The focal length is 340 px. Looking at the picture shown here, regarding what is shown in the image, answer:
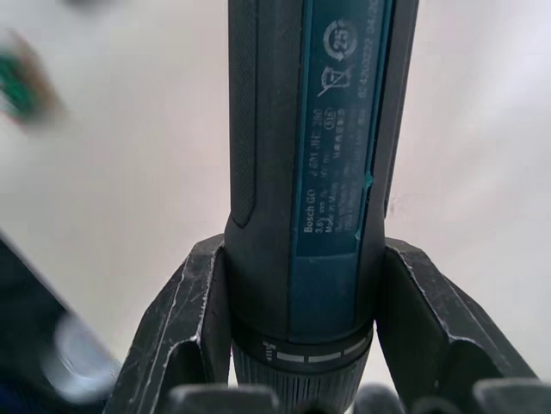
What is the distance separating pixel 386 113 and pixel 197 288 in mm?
49

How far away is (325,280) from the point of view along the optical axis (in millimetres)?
70

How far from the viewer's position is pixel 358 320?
0.255ft

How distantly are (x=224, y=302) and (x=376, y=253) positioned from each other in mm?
36

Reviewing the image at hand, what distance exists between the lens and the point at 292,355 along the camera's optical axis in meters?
0.076

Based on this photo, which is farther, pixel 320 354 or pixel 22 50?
pixel 22 50

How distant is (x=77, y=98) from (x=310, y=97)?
184mm

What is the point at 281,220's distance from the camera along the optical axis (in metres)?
0.065

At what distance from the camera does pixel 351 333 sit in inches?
3.06

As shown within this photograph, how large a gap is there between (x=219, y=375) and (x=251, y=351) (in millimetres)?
16

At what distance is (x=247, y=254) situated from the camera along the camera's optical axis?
72 mm

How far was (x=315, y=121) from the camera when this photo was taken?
59mm

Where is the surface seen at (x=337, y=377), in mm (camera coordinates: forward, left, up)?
(79, -14, -40)

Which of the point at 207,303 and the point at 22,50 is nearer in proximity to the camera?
the point at 207,303

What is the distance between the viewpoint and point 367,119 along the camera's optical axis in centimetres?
6.1

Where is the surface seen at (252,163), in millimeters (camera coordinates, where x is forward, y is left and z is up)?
(65, 5, 8)

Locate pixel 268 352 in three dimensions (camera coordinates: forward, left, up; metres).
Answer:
(0.077, 0.002, -0.033)

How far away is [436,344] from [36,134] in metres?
0.229

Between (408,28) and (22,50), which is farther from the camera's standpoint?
(22,50)

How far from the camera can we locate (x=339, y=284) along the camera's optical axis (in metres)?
0.071

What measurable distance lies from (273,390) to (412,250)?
1.81 inches
